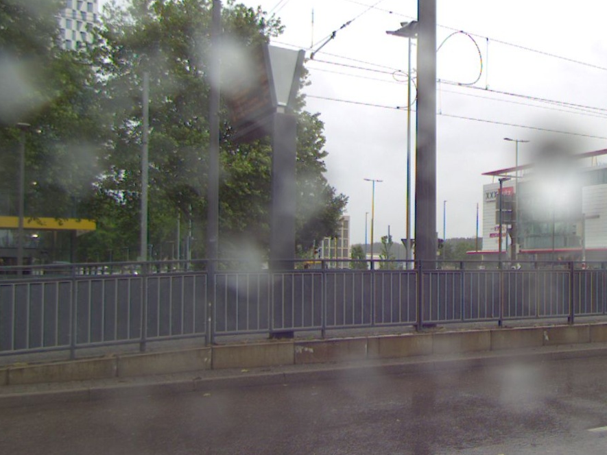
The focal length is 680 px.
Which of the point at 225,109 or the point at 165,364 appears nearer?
the point at 165,364

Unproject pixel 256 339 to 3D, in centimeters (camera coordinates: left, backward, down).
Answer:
(54, -810, 128)

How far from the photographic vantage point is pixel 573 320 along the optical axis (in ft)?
33.0

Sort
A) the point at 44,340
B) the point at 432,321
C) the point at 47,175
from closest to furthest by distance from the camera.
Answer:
the point at 44,340 < the point at 432,321 < the point at 47,175

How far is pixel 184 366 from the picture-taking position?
305 inches

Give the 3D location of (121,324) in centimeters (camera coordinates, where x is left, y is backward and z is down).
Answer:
(193, -768, 102)

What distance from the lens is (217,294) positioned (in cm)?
806

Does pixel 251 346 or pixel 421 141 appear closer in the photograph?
pixel 251 346

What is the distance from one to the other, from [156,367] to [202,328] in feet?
2.17

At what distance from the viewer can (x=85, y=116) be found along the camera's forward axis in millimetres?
33779

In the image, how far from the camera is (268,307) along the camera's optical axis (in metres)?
8.34

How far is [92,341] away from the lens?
7559mm

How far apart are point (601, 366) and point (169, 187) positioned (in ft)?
103

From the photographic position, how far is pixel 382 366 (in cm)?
810

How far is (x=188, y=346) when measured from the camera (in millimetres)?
7751

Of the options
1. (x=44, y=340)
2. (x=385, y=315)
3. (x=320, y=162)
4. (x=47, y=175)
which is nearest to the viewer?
(x=44, y=340)

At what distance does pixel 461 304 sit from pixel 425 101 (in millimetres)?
2887

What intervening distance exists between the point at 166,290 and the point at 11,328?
1538 mm

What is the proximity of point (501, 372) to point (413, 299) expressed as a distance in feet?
5.36

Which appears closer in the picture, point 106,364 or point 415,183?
point 106,364

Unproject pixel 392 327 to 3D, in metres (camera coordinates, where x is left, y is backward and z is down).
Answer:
(-1.22, -9.06, 1.30)

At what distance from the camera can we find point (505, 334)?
31.3 feet

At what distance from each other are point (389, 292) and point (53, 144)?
26.3m
